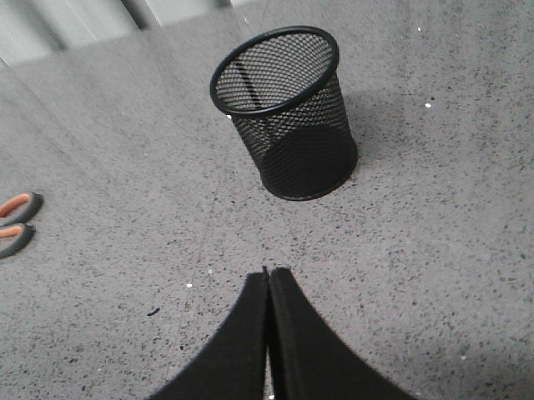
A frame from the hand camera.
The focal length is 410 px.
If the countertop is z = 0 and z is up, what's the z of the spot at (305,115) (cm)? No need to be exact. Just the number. 8
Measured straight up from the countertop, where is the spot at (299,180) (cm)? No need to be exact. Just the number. 2
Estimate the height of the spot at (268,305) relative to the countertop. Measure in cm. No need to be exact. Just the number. 15
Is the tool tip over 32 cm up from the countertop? No
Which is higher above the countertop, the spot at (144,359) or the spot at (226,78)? spot at (226,78)
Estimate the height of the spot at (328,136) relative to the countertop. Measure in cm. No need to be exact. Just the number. 5
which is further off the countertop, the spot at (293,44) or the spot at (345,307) spot at (293,44)
